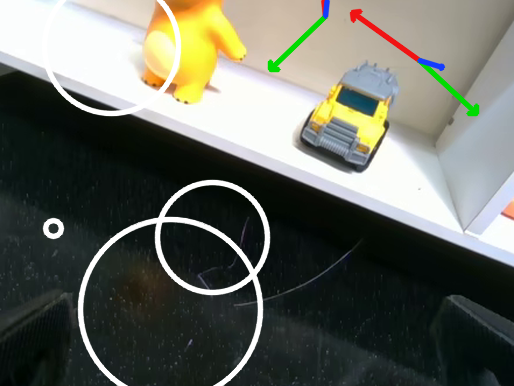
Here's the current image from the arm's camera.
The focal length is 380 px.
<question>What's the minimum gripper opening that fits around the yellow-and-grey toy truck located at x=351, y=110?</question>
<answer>5.4 cm.</answer>
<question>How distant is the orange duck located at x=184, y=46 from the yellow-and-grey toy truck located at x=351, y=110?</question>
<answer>14.3 cm.</answer>
